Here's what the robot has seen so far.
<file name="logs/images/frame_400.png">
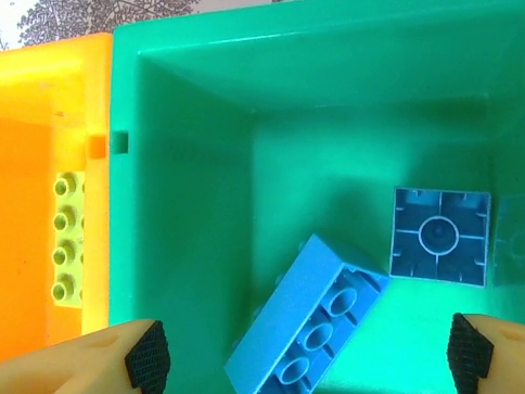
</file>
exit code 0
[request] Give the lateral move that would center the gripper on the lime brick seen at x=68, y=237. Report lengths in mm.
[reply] left: 111 mm
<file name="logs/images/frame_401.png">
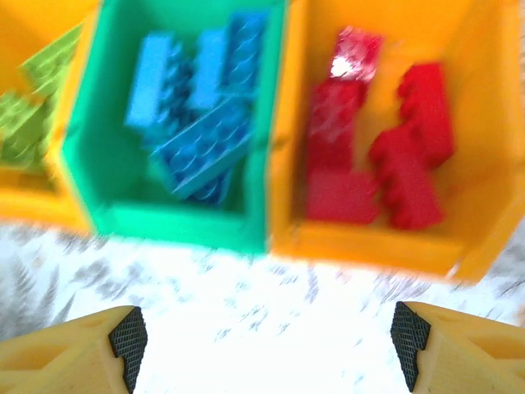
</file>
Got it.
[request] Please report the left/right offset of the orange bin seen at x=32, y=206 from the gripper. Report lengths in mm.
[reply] left: 163 mm
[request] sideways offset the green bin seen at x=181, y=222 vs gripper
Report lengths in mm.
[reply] left: 52 mm
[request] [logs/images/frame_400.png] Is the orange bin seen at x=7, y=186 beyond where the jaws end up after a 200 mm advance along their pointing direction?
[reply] no
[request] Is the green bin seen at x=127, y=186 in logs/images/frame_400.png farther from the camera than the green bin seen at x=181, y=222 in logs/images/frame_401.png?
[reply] no
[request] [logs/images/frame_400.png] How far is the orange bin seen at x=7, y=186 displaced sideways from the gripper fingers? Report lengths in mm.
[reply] left: 145 mm
